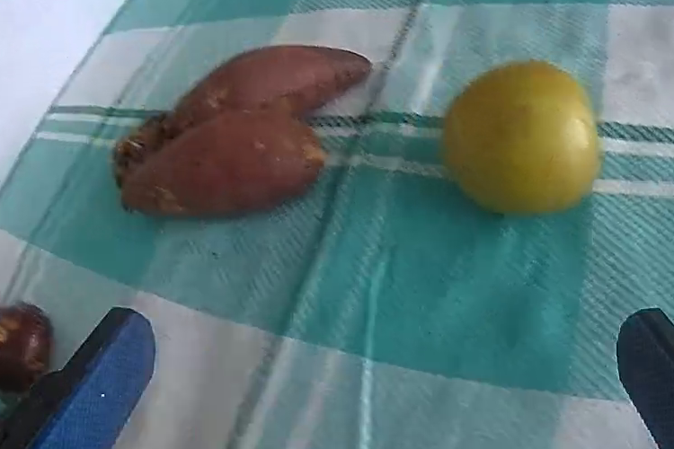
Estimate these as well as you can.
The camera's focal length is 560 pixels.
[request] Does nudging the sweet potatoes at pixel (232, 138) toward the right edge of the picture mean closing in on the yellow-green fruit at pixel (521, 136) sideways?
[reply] yes
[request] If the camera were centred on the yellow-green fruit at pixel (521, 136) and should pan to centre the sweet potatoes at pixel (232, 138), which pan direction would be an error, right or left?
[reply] right
